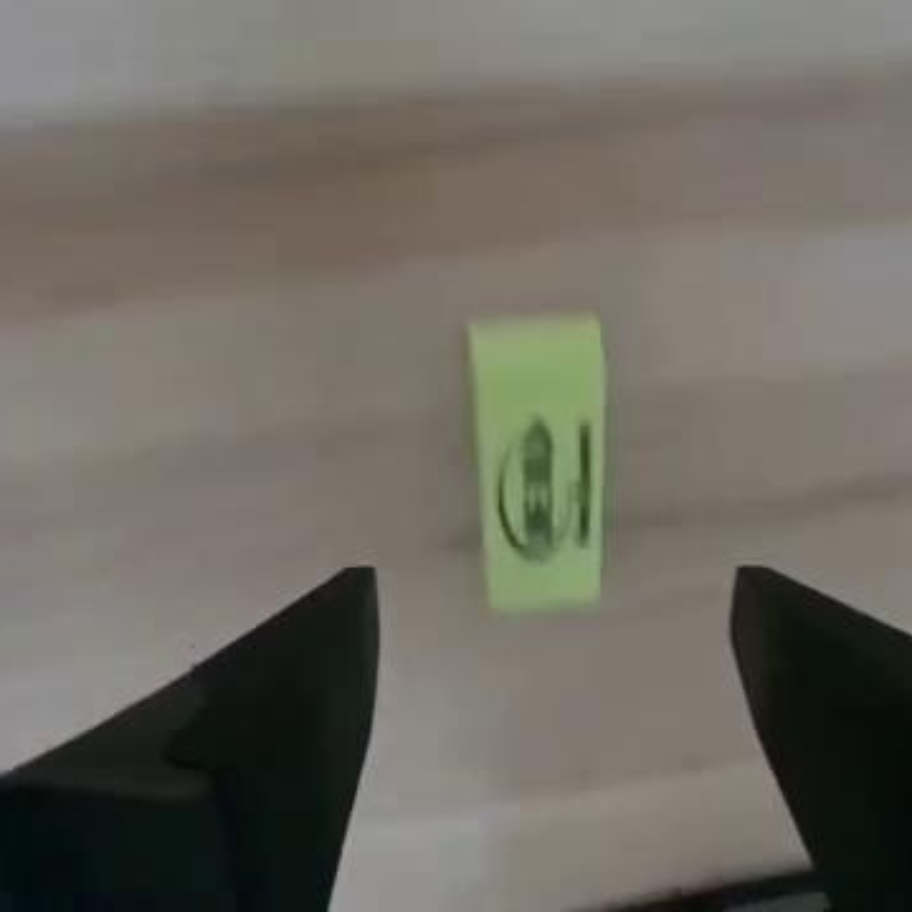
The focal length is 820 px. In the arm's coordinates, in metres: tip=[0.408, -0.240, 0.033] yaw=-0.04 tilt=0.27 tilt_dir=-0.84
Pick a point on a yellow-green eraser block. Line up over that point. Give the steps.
Yellow-green eraser block: at (538, 355)
Spot straight below the gripper: (515, 493)
Error right in the image ≈ 0.004 m
Error up in the image ≈ 0.023 m
Image right, in the arm's axes = (cos(yaw), sin(yaw)) = (cos(-0.04), sin(-0.04)) = (0.999, -0.040)
Image up, in the arm's axes = (-sin(yaw), cos(yaw)) = (0.040, 0.999)
Move = error right * image right + error up * image up = 0.004 * (0.999, -0.040) + 0.023 * (0.040, 0.999) = (0.005, 0.023) m
Target = tip + move = (0.408, -0.240) + (0.005, 0.023) = (0.413, -0.217) m
Distance to move = sqrt(0.005^2 + 0.023^2) = 0.024 m
Lined up already (within 0.02 m)? 0.024 >= 0.02, so no
